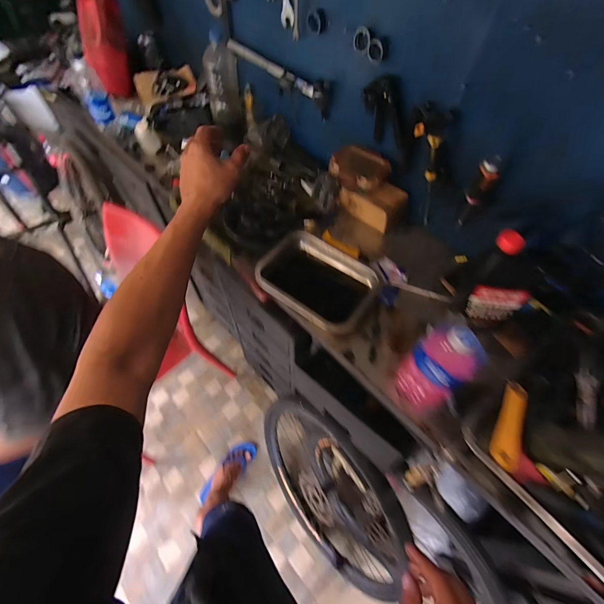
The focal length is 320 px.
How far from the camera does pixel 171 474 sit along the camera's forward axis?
1.24 metres

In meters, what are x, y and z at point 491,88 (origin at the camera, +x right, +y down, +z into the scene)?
(0.327, -0.368, 0.547)

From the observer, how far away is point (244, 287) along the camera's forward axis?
919 millimetres

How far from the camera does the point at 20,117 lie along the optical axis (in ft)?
6.69

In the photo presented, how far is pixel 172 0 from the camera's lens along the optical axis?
3.366 feet

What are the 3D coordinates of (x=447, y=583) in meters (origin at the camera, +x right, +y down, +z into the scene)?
(0.157, 0.304, 0.342)

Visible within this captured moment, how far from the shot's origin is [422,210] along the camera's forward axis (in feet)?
2.63

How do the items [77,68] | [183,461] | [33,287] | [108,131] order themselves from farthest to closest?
[183,461] → [108,131] → [77,68] → [33,287]

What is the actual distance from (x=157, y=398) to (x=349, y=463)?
0.97m

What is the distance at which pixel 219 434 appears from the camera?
133.9 cm

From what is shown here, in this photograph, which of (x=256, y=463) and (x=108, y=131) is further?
(x=256, y=463)

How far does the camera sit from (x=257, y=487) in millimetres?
1257

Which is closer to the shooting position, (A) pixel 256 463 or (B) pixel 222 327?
(A) pixel 256 463

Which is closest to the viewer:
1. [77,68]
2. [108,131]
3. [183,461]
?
[77,68]

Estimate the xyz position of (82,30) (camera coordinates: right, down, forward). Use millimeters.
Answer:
(-720, -893, 1040)

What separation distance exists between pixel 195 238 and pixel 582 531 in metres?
0.67

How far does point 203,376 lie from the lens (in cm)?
152.5

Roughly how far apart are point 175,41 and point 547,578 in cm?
178.4

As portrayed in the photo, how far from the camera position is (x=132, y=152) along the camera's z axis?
1026 mm

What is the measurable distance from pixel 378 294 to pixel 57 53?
163.9cm

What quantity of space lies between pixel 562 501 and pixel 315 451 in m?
0.76

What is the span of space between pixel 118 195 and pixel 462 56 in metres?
1.52
